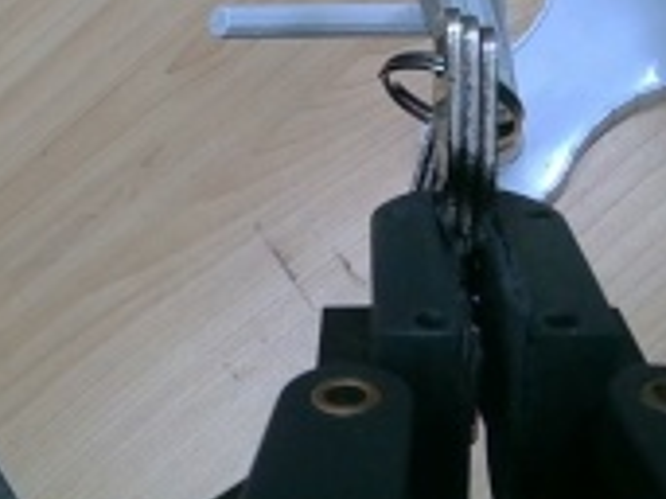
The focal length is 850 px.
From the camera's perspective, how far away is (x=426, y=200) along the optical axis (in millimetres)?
117

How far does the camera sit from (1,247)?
1.216ft

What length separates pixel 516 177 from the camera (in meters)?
0.312

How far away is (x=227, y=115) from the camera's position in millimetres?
354

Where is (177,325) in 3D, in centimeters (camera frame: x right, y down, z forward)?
(-6.3, 3.1, 34.7)

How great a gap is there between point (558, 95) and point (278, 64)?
116 mm

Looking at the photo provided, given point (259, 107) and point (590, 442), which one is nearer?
point (590, 442)

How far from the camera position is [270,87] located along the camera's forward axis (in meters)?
0.351

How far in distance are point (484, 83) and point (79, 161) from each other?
0.292 metres

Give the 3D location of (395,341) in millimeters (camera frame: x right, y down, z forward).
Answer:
(6, 9, 80)

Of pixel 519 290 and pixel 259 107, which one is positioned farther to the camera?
pixel 259 107

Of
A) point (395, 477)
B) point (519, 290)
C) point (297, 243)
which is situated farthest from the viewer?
point (297, 243)

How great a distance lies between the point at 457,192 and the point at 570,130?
8.40 inches

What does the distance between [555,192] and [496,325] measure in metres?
0.234

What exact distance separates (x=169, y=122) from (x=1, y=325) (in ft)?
0.367

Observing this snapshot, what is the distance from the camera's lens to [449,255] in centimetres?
9.6

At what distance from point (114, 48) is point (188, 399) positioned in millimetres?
155

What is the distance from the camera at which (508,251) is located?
0.310ft

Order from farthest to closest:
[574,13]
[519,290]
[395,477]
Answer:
[574,13] → [519,290] → [395,477]

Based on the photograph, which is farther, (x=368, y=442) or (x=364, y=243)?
(x=364, y=243)

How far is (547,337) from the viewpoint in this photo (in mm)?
78

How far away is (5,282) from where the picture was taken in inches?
14.48

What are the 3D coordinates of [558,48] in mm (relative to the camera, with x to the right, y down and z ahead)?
(86, -76, 314)
